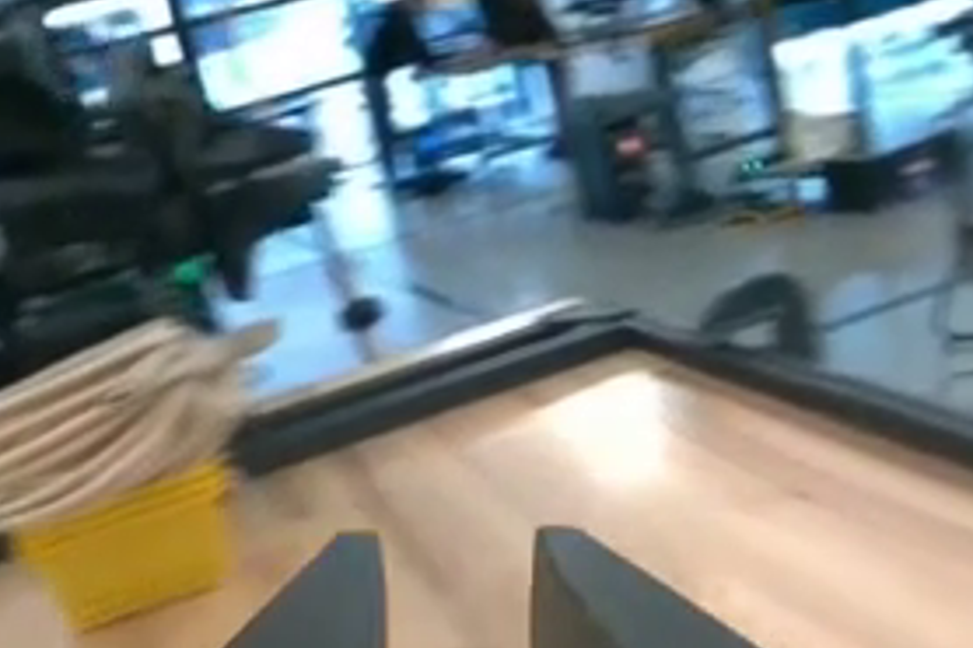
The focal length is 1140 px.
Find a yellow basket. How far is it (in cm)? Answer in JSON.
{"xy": [127, 555], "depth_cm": 60.7}
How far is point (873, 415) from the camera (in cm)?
60.6
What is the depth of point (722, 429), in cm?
66.0
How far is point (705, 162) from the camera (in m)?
5.151
